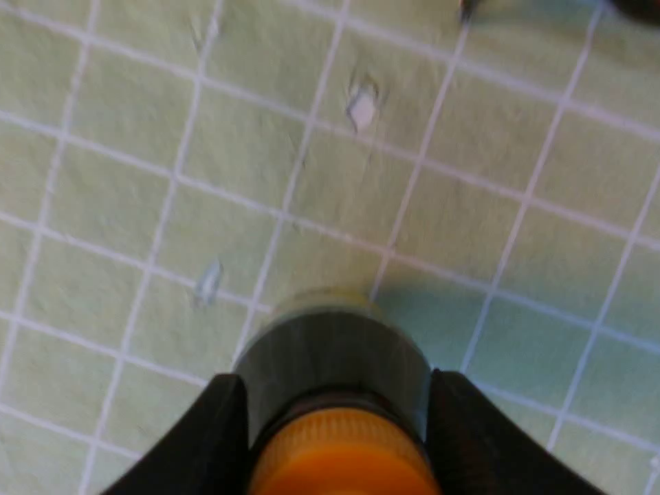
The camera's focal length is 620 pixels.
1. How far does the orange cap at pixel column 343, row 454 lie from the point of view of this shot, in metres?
0.091 m.
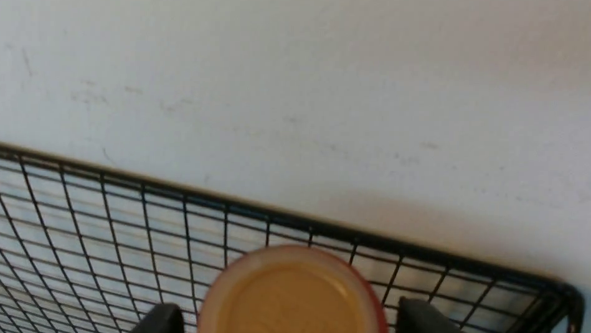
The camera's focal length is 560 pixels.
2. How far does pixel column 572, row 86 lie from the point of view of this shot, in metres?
0.126 m.
